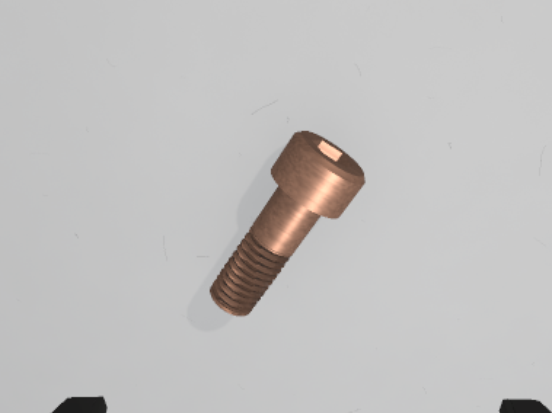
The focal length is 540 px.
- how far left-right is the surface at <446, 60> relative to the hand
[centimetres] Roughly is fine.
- 5cm to the right, approximately.
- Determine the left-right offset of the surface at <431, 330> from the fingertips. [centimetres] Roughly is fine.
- 6cm to the right, more or less.
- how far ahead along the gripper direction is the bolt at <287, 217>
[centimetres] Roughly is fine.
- 7cm more.
